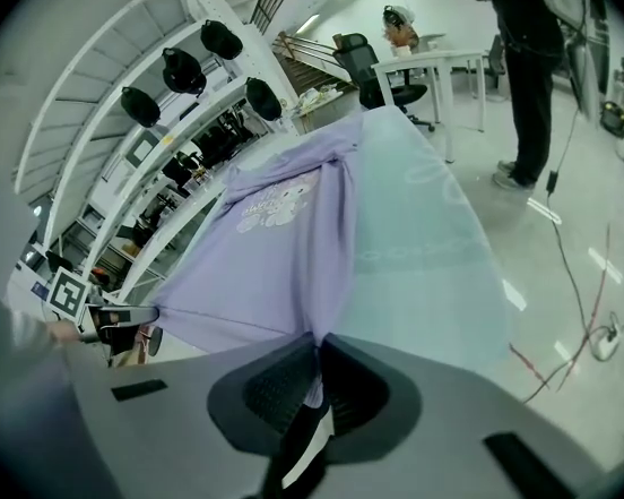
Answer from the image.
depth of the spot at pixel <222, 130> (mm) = 1773
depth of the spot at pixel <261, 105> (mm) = 729
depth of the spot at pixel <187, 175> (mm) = 1988
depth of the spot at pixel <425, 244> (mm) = 142
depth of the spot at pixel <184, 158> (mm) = 1779
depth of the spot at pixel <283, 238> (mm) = 226
